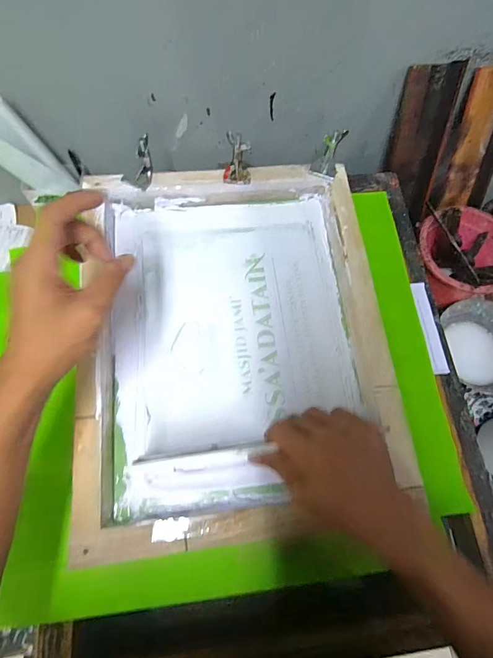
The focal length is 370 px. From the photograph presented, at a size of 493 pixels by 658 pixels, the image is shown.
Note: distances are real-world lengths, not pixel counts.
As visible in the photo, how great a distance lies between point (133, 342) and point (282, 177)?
0.998 ft

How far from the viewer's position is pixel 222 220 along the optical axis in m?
0.53

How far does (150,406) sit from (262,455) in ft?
0.52

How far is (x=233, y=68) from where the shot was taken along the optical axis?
1.714ft

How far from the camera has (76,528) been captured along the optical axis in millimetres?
357

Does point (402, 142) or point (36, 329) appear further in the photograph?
point (402, 142)

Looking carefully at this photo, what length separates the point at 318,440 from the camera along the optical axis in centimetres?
30.9

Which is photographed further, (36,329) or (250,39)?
(250,39)

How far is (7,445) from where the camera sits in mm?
279

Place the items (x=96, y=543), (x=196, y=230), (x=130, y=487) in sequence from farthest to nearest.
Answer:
1. (x=196, y=230)
2. (x=130, y=487)
3. (x=96, y=543)

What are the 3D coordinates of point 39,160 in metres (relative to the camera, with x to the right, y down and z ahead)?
(-0.316, -0.256, 0.564)

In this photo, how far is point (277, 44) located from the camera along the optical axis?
0.51m

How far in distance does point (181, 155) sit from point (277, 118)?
0.17 meters

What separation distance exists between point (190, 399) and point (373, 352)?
0.738 feet

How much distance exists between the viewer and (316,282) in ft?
1.65

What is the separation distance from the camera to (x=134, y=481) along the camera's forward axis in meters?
0.41

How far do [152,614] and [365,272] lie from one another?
0.46m

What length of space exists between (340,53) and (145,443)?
1.938 feet

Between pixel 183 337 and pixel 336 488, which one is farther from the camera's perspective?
pixel 183 337

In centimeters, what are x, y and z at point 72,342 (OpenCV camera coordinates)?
(-13.5, 1.0, 28.8)

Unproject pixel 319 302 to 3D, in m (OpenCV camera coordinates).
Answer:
(0.098, -0.035, 0.495)

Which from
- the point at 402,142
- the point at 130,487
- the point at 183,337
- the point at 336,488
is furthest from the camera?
the point at 402,142

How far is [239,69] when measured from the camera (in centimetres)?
52.4
